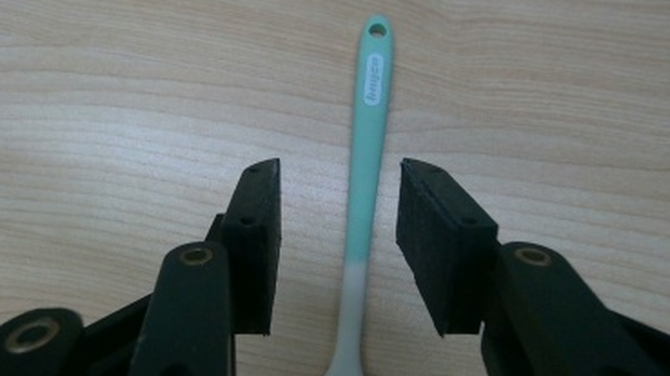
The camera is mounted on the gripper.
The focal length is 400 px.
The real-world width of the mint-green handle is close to 0.013 m.
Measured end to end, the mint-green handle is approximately 0.109 m.
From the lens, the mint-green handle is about 0.175 m away.
